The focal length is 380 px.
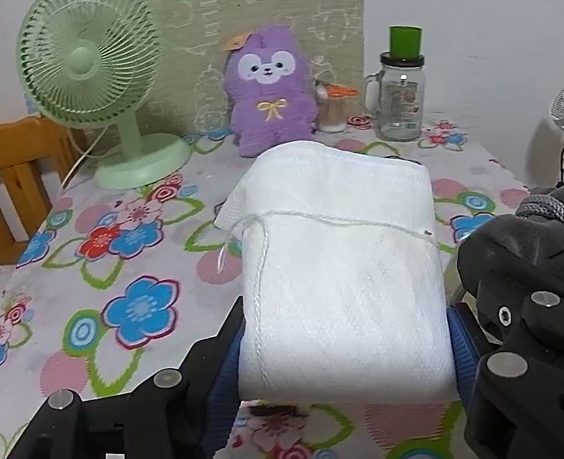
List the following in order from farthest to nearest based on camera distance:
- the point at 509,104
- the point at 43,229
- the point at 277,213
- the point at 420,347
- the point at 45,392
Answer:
the point at 509,104 → the point at 43,229 → the point at 45,392 → the point at 277,213 → the point at 420,347

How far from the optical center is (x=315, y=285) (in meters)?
0.104

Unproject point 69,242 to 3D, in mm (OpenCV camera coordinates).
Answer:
(-287, 21, 457)

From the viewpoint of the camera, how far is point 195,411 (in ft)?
0.244

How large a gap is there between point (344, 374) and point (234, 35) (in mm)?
649

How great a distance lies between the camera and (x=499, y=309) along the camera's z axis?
3.54 inches

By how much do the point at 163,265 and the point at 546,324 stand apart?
1.278ft

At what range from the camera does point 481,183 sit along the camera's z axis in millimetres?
472

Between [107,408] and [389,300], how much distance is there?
0.261ft

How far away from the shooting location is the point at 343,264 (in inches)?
4.28

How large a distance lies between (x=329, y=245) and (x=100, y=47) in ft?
1.437

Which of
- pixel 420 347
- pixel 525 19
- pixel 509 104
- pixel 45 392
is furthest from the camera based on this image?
pixel 509 104

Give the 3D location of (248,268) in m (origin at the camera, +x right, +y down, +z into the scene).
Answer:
(-0.010, 0.011, 0.108)

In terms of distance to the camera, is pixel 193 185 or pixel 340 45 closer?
pixel 193 185

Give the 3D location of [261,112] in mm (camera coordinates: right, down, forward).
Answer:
(-34, -177, 565)

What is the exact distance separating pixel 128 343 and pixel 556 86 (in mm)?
972

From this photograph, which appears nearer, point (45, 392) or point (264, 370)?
point (264, 370)

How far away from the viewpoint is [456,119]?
2.401ft

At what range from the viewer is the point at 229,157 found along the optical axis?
60.4 centimetres

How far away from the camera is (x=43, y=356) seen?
12.19 inches

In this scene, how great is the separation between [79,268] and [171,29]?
1.428 feet

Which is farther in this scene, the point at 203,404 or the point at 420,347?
the point at 420,347

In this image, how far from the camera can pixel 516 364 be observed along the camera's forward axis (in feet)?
0.174
